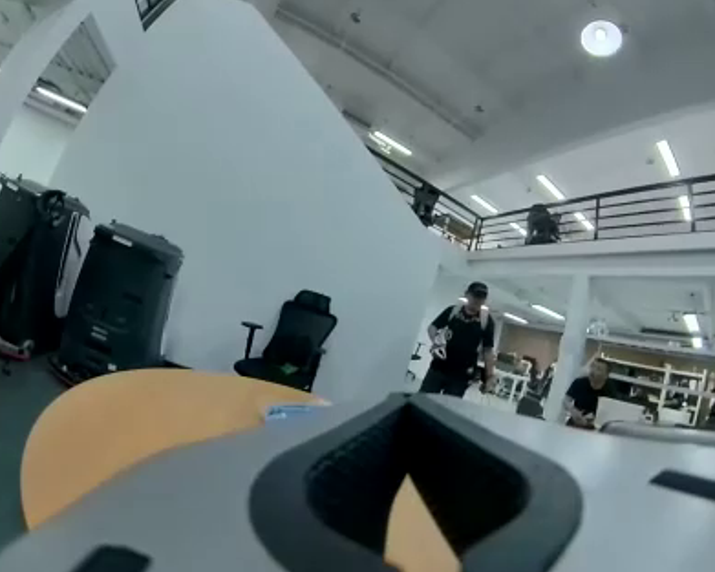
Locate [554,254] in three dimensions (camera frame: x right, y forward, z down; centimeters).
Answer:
(263.2, 308.9, -38.4)

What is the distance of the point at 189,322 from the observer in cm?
215.9

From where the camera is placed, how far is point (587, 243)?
2.652 metres

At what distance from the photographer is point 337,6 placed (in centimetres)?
353.8

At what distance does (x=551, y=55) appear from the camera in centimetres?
286.9

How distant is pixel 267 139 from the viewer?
2.254m

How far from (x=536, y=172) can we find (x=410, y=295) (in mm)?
4890

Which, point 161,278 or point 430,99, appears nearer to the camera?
point 161,278

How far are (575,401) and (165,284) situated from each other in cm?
352.0

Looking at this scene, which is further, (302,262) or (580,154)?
(580,154)

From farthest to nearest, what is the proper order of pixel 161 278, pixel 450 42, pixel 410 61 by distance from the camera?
pixel 410 61 → pixel 450 42 → pixel 161 278

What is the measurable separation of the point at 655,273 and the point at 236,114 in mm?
4469

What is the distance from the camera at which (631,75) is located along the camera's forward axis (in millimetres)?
2179

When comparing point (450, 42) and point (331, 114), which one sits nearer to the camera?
point (331, 114)

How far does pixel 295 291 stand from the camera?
8.166ft

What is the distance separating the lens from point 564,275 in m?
2.983

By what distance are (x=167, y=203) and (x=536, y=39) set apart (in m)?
5.403

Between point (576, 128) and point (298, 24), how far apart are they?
5.442 m

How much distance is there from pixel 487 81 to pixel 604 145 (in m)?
2.668

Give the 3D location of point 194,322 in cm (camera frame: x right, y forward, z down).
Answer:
(-133.1, 217.8, 31.0)

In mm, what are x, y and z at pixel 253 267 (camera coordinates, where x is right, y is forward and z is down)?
(-883, 2328, -145)

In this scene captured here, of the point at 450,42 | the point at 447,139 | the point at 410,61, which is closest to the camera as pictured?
the point at 450,42

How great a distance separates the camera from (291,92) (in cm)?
227.6
